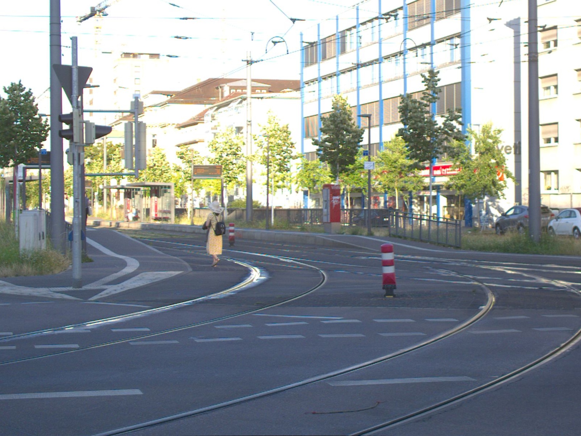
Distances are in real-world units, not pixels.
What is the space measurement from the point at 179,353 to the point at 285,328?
258 cm

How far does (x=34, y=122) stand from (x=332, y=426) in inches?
1342

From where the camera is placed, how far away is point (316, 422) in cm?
864

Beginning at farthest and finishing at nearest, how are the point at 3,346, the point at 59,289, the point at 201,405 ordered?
1. the point at 59,289
2. the point at 3,346
3. the point at 201,405

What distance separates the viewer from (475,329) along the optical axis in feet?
48.1

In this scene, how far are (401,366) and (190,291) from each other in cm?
957

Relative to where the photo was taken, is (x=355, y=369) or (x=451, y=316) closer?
(x=355, y=369)

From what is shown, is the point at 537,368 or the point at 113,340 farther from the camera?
the point at 113,340

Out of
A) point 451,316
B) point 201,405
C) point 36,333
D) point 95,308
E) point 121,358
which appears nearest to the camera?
point 201,405

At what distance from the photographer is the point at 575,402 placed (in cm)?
931

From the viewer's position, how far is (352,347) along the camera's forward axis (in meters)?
13.0

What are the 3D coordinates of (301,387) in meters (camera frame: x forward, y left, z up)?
(10.33, -0.10, -1.39)

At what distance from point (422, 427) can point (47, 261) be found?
2033 centimetres

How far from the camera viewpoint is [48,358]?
12443 mm

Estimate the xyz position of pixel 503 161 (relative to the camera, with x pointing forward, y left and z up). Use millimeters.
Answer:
(71169, -12141, 3214)

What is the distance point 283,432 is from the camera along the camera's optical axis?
8321 millimetres

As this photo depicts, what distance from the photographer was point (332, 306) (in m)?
17.9

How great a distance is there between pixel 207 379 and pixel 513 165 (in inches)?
2483

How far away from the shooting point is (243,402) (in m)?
9.60

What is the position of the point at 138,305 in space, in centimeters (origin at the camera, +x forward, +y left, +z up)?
(1836, 225, -127)

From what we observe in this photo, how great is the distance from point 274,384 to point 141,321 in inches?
235

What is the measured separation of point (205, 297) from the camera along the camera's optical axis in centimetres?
1979
